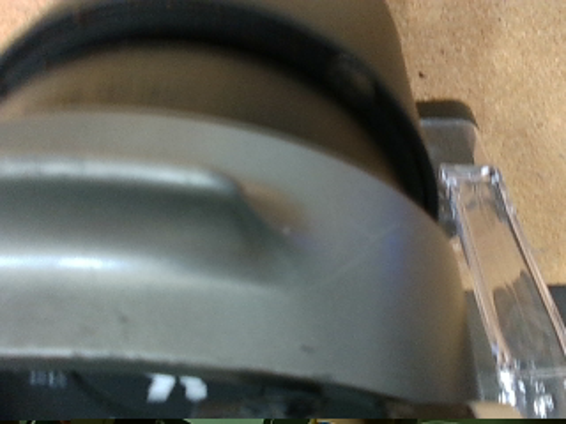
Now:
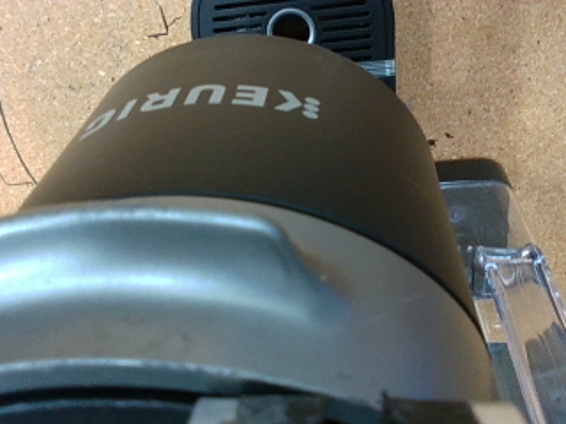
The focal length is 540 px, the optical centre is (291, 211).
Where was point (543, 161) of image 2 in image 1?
[509, 105]
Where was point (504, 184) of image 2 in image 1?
[472, 124]
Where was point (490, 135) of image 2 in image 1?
[461, 76]
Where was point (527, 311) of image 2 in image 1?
[482, 218]
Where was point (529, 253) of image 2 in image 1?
[488, 171]
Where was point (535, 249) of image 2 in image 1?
[493, 168]
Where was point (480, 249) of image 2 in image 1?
[442, 166]
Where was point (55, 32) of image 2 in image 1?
out of view
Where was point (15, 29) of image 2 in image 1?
out of view
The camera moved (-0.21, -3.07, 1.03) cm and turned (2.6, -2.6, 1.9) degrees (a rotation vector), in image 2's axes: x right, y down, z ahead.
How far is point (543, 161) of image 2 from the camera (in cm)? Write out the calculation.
Same point in image 1: (509, 105)
Lens distortion: small
Without the rotation = (509, 105) rotated by (-2.6, 2.6, -1.9) degrees = (533, 121)
Disparity in y = 121 - 161 = -40 px
Pixels from centre = 121 - 211 = -90 px
Depth = (focal length · move down - pixels from centre · move ahead) / disparity = (540 · (-3.07) - (-90) · 1.03) / (-40) = (-1657.8 - (-92.7)) / (-40) = -1565.1 / (-40) = 39.1 cm
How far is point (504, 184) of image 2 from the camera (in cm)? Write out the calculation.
Same point in image 1: (472, 124)
Lens distortion: small
Without the rotation = (472, 124) rotated by (-2.6, 2.6, -1.9) degrees = (496, 141)
Disparity in y = 141 - 184 = -43 px
Pixels from centre = 141 - 211 = -70 px
Depth = (focal length · move down - pixels from centre · move ahead) / disparity = (540 · (-3.07) - (-70) · 1.03) / (-43) = (-1657.8 - (-72.1)) / (-43) = -1585.7 / (-43) = 36.9 cm
